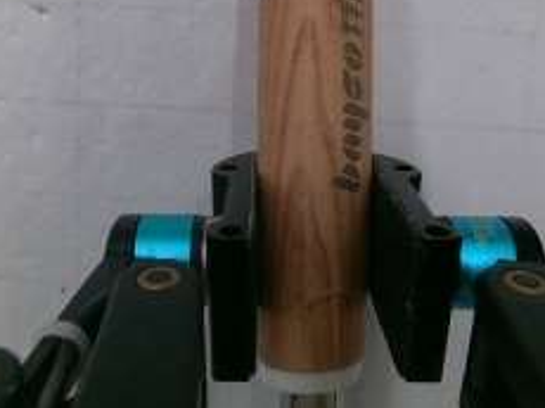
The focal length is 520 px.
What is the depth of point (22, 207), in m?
0.11
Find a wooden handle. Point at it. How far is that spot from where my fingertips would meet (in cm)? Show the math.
Where the fingertips would meet: pixel (304, 206), depth ≈ 11.4 cm
Wooden handle: pixel (313, 126), depth ≈ 8.1 cm
Ahead = object depth - fingertip depth = 8.1 - 11.4 = -3.3 cm
Right of the fingertips ≈ -0.1 cm
Down from the fingertips ≈ -1.5 cm
Distance = √(ahead² + right² + down²) = √((-3.3)² + (-0.1)² + (-1.5)²) = 3.6 cm
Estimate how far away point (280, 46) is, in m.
0.08
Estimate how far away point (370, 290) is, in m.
0.09
